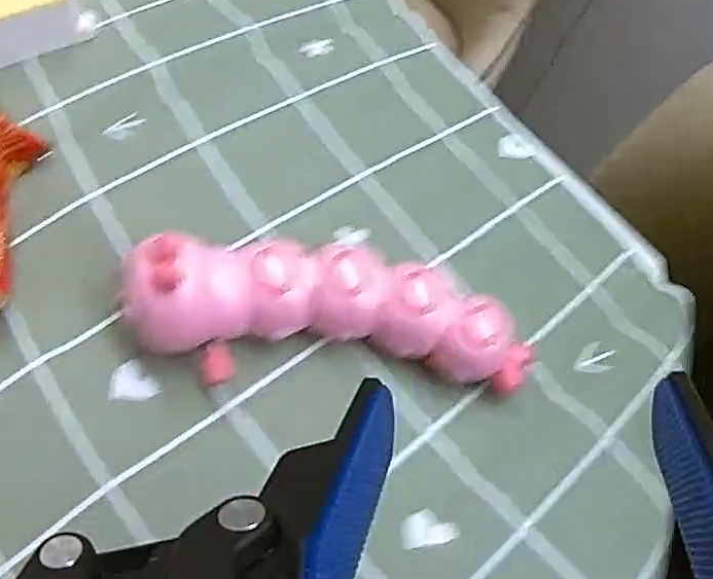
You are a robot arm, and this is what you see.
Q1. Depth estimate for point (293, 203), please. Answer in a sentence.
A1. The camera is separated from point (293, 203) by 0.249 meters.

Q2. What's the distance from my viewpoint to point (644, 125)? Answer in a sentence.
A2. Point (644, 125) appears at a camera distance of 0.326 meters.

Q3. How far is point (293, 203) away from point (145, 339)? Answer in a sentence.
A3. Taking depth into account, point (293, 203) and point (145, 339) are 0.085 meters apart.

